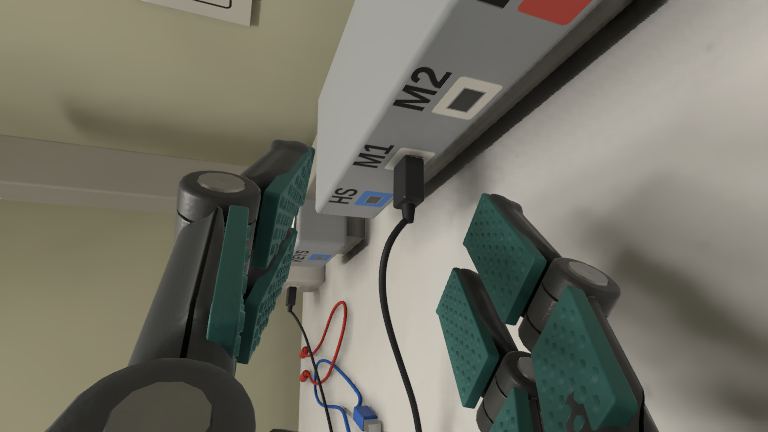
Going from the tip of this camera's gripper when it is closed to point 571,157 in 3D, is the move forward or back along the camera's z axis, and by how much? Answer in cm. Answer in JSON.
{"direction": "forward", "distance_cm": 5.0}

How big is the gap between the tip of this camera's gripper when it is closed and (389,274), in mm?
244

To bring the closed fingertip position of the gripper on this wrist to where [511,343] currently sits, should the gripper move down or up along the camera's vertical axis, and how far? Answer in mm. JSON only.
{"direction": "down", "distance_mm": 23}

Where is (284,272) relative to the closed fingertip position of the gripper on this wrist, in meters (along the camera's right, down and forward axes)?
(-0.032, 0.005, 0.003)

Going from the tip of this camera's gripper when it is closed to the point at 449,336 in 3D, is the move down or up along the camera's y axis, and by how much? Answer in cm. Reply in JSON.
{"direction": "down", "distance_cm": 2.7}

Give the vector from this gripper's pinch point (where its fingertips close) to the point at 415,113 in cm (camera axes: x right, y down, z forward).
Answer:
(1.6, -6.3, 6.7)

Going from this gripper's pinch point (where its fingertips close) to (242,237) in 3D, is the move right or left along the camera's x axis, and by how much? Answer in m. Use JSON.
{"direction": "left", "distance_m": 0.023}

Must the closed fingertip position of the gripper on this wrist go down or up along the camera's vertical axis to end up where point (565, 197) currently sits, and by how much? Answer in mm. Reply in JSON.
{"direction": "up", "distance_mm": 22}

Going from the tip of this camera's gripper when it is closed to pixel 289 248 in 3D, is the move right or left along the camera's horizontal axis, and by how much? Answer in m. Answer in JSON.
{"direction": "left", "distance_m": 0.030}

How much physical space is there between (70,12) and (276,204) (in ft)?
1.74

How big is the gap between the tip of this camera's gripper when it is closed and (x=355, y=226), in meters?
0.32

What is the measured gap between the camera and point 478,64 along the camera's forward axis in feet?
0.54

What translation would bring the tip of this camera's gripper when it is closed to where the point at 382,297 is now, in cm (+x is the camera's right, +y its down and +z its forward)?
(0.0, 3.1, 9.3)

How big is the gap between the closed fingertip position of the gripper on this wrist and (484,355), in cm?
4.2

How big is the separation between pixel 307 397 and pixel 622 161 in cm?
63.0

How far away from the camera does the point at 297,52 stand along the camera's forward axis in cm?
51.5

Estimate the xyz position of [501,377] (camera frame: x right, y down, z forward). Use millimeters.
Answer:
(30, 42, 104)

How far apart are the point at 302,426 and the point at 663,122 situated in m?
0.69

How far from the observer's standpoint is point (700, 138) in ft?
0.42

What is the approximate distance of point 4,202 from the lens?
76.3cm
